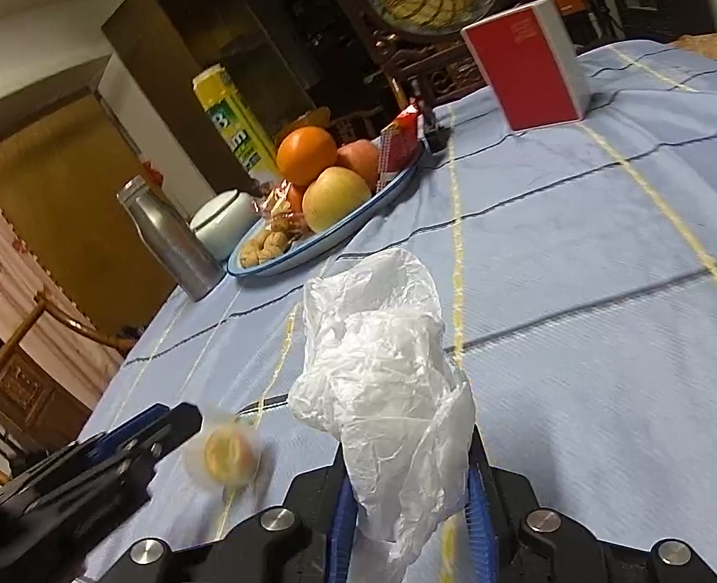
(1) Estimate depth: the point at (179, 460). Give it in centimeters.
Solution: 33 centimeters
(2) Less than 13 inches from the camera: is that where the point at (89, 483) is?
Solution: Yes
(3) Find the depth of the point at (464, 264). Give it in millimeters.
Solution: 316 millimeters
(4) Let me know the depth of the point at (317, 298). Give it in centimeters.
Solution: 15 centimeters
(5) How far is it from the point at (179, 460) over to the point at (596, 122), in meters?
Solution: 0.52 meters
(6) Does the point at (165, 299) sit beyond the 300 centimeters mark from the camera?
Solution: No
